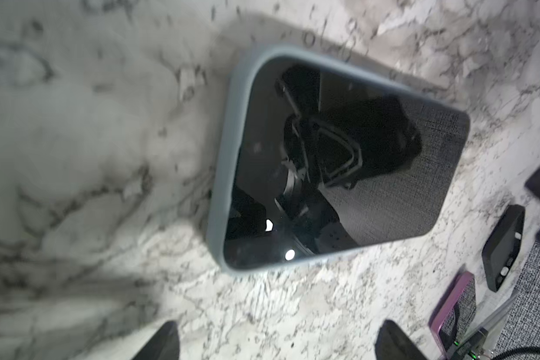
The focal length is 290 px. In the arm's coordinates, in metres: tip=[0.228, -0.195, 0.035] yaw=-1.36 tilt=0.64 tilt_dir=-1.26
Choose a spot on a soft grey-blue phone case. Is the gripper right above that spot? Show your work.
Soft grey-blue phone case: pixel (228, 157)
Spot straight below the gripper: (226, 282)
Offset right in the image ≈ 0.000 m
Offset up in the image ≈ 0.052 m
Image right, in the arm's axes = (cos(yaw), sin(yaw)) = (cos(-1.36), sin(-1.36)) = (0.209, -0.978)
Image up, in the arm's axes = (-sin(yaw), cos(yaw)) = (0.978, 0.209)
Move = offset right * image right + offset up * image up = 0.000 * (0.209, -0.978) + 0.052 * (0.978, 0.209) = (0.051, 0.011) m
Goal = tip + move = (0.228, -0.195) + (0.051, 0.011) = (0.279, -0.184) m
Length of the move = sqrt(0.051^2 + 0.011^2) = 0.052 m
Lined up (within 0.02 m)? 0.052 >= 0.02, so no
